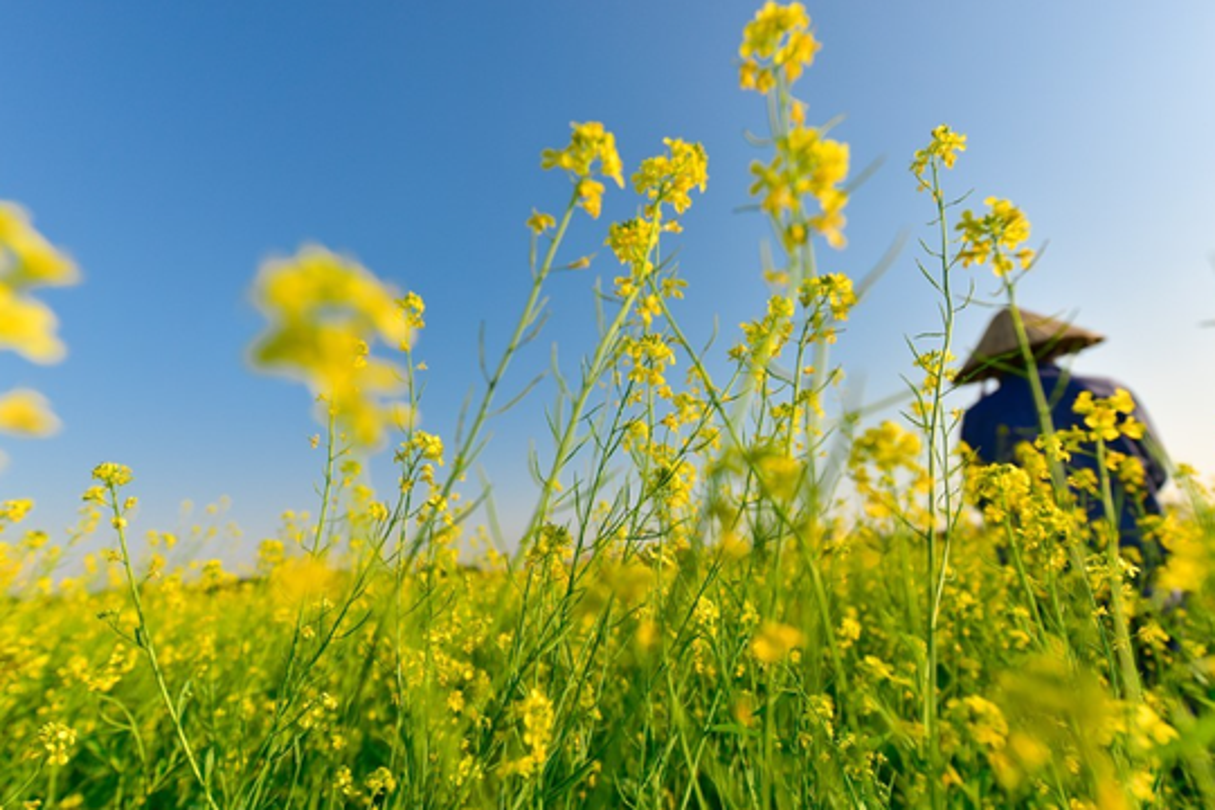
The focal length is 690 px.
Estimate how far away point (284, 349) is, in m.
0.466
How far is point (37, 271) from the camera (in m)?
0.442
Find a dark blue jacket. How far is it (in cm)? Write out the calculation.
Position in the image: (1022, 426)
Endpoints: (984, 397), (1164, 482)
Span in pixels = √((1164 − 984)² + (482 − 397)²) = 199 px
True span ≈ 53.4 cm
Distance = focal length × true span ÷ span in pixels = 690 × 53.4 ÷ 199 = 185.2 cm
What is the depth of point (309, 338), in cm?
47.1
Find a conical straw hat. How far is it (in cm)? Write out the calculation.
Position in the image: (1009, 347)
Endpoints: (961, 367), (1103, 336)
Span in pixels = √((1103 − 961)² + (367 − 336)²) = 145 px
True span ≈ 42.0 cm
Distance = focal length × true span ÷ span in pixels = 690 × 42.0 ÷ 145 = 199.9 cm
